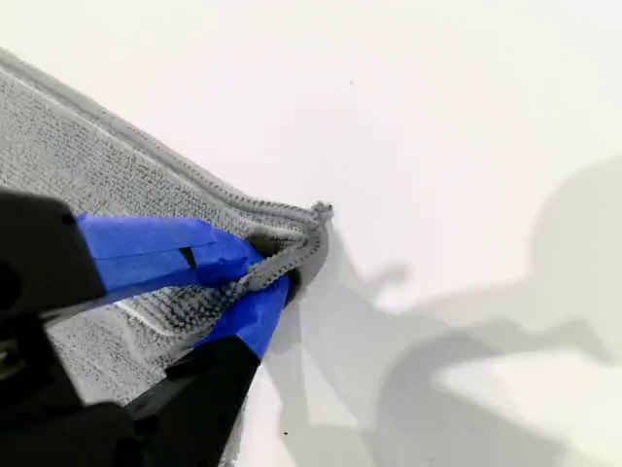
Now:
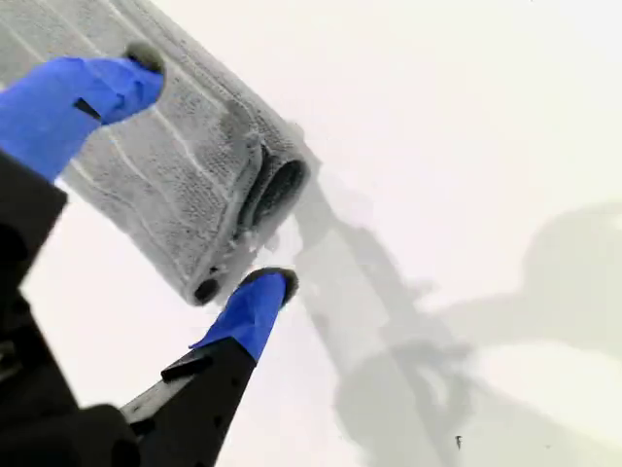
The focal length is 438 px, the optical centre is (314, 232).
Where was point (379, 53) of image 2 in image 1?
[484, 224]
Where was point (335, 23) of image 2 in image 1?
[413, 193]
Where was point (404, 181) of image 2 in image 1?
[549, 381]
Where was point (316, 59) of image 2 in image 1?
[391, 236]
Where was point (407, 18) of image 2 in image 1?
[521, 181]
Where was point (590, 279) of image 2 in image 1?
out of view
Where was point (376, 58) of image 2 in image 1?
[481, 231]
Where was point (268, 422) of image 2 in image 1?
out of view
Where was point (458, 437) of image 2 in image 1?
out of view
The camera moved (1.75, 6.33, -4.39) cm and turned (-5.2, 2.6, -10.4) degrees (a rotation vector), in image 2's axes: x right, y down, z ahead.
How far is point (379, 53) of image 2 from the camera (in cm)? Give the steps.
Same point in image 1: (484, 224)
Lens distortion: small
With the camera's turn undone = (484, 224) rotated by (5.2, -2.6, 10.4) degrees = (464, 213)
Disparity in y = 213 − 53 = 160 px
Pixels from centre = 213 − 232 = -19 px
Depth = (focal length × move down − pixels from centre × move ahead) ÷ disparity = (438 × 6.33 − (-19) × (-4.39)) ÷ 160 = (2772.54 − 83.41) ÷ 160 = 2689.13 ÷ 160 = 16.8 cm
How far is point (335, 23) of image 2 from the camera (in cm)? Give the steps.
Same point in image 1: (413, 193)
Lens distortion: small
With the camera's turn undone = (413, 193) rotated by (5.2, -2.6, 10.4) degrees = (402, 170)
Disparity in y = 170 − 23 = 147 px
Pixels from centre = 170 − 232 = -62 px
Depth = (focal length × move down − pixels from centre × move ahead) ÷ disparity = (438 × 6.33 − (-62) × (-4.39)) ÷ 147 = (2772.54 − 272.18) ÷ 147 = 2500.36 ÷ 147 = 17.0 cm
